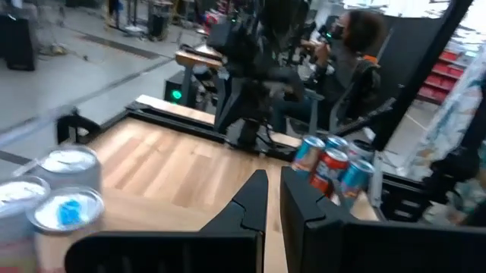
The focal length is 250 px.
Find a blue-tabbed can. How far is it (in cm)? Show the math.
Location: (355, 178)
Edge pixels: (344, 196), (366, 161)
Apparent span = √((366 − 344)² + (196 − 161)²) = 41 px
Real span ≈ 9.3 cm
Distance from the camera = focal length × real span / apparent span = 250 × 9.3 / 41 = 56.7 cm
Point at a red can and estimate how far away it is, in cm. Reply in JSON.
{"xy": [331, 166], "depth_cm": 57.1}
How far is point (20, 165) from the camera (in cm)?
159.8
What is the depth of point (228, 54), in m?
0.335
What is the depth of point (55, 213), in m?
0.212
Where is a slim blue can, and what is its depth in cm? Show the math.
Location: (313, 145)
Edge pixels: (297, 151), (316, 160)
Apparent span = √((316 − 297)² + (160 − 151)²) = 21 px
Real span ≈ 5.0 cm
Distance from the camera = focal length × real span / apparent span = 250 × 5.0 / 21 = 59.5 cm
